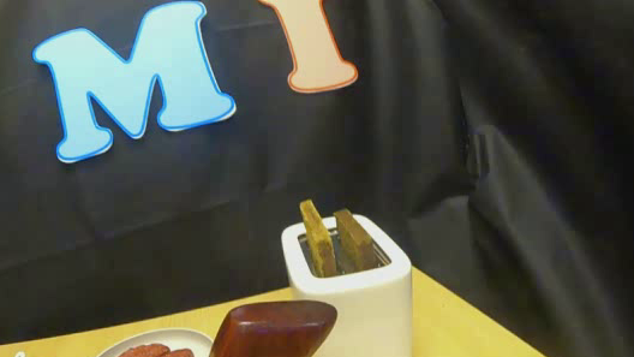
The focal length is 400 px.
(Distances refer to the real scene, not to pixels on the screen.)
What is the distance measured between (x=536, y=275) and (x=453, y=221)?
0.921 ft

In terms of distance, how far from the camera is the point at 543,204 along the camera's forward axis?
0.742 metres

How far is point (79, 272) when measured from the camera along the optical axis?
2.172ft

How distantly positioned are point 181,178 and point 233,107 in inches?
7.89

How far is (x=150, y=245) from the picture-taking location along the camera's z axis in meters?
0.725

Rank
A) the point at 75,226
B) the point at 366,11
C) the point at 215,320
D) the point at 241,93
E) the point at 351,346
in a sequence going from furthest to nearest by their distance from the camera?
the point at 366,11 → the point at 241,93 → the point at 75,226 → the point at 215,320 → the point at 351,346

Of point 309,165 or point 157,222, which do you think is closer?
point 157,222

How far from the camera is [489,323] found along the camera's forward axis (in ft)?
1.491

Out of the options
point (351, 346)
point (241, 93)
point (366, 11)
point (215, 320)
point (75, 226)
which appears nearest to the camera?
point (351, 346)

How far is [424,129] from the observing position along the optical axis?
3.044 feet

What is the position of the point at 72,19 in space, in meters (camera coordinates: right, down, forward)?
(-0.487, -0.426, 0.648)

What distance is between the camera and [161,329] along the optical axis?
0.510 metres

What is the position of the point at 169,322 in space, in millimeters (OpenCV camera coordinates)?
(-253, 285, 594)

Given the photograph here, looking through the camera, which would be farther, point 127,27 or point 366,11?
point 366,11

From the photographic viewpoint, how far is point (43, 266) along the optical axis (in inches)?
24.74

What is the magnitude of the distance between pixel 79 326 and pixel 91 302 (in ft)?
0.250

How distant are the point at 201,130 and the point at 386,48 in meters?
0.514

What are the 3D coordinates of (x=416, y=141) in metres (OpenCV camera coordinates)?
(0.248, -0.110, 0.935)

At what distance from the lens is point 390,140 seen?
93.8 cm

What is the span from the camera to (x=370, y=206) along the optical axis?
92.7 centimetres

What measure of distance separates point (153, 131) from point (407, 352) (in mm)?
642

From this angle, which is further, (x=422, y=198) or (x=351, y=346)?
(x=422, y=198)

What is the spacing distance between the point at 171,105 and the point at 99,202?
0.885 feet
